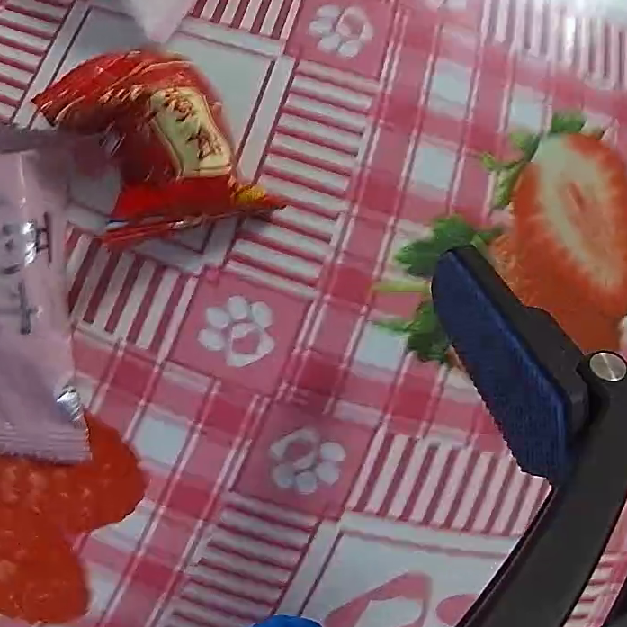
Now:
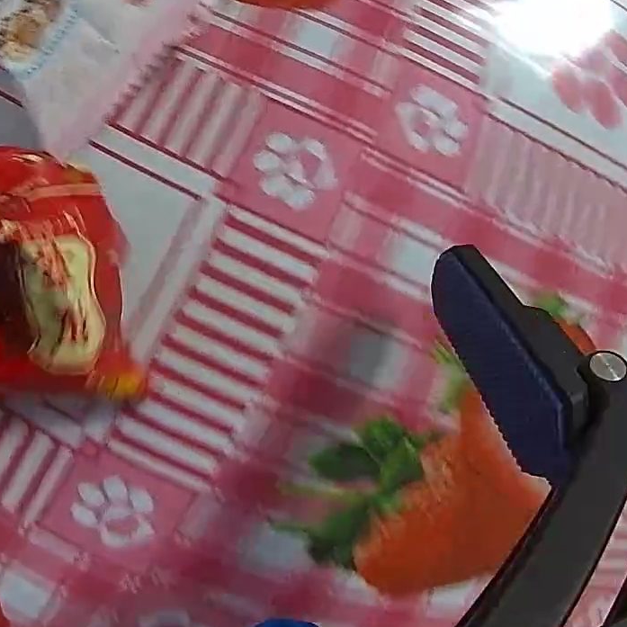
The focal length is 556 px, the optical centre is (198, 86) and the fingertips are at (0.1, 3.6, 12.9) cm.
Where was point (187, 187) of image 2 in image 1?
[262, 51]
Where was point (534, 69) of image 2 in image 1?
out of view
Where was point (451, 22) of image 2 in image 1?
out of view
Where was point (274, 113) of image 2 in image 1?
out of view
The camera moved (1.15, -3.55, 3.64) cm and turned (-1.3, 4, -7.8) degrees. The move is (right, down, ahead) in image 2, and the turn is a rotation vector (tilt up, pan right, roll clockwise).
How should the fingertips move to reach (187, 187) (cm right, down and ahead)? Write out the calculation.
Same point in image 1: (262, 51)
Lens distortion: small
Without the rotation = (262, 51) rotated by (1.3, -4, 7.8) degrees = (228, 45)
Disparity in y = 45 - 187 = -142 px
Pixels from centre = 45 - 86 = -41 px
Depth = (focal length × move down - pixels from centre × move ahead) / disparity = (556 × (-3.55) - (-41) × 3.64) / (-142) = (-1973.8 - (-149.24)) / (-142) = -1824.56 / (-142) = 12.8 cm
Right of the camera = (x - centre x) × depth / focal length = (187 - 198) × 12.8 / 556 = -0.3 cm
Down from the camera = (y - centre y) × depth / focal length = (187 - 86) × 12.8 / 556 = 2.3 cm
From the fingertips = (right, down, depth) - fingertips = (-0.3, 2.3, 12.8) - (0.1, 3.6, 12.9) = (-0.4, -1.3, -0.1) cm
Between the fingers? maybe
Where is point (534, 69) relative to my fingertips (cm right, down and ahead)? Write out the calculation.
Same point in image 1: out of view, so can't triangulate
Depth ≈ 14.2 cm
Right of the camera ≈ 9.9 cm
Down from the camera ≈ -0.5 cm
From the fingertips = (right, down, depth) - fingertips = (9.9, -0.5, 14.2) - (0.1, 3.6, 12.9) = (9.8, -4.1, 1.3) cm
Between the fingers? no
